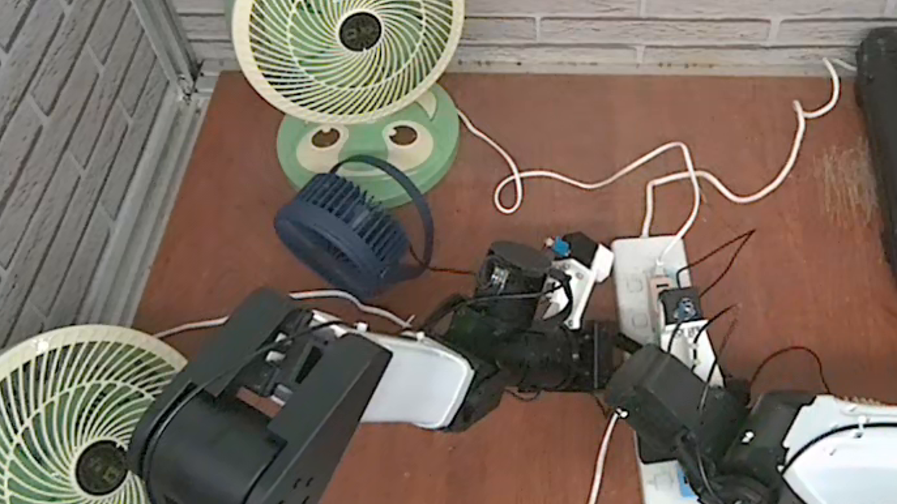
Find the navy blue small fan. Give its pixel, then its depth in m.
(341, 236), 0.923 m
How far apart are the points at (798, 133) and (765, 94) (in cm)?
11.5
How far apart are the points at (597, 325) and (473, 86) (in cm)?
47.2
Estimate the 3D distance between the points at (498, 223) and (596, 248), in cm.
20.7
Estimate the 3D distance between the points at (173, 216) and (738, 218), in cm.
65.1
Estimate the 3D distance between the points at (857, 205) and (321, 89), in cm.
61.1
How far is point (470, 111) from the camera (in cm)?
117.9
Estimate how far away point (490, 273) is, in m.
0.780
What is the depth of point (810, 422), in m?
0.641
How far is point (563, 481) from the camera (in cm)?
89.3
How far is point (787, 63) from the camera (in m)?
1.258
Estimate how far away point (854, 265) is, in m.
1.044
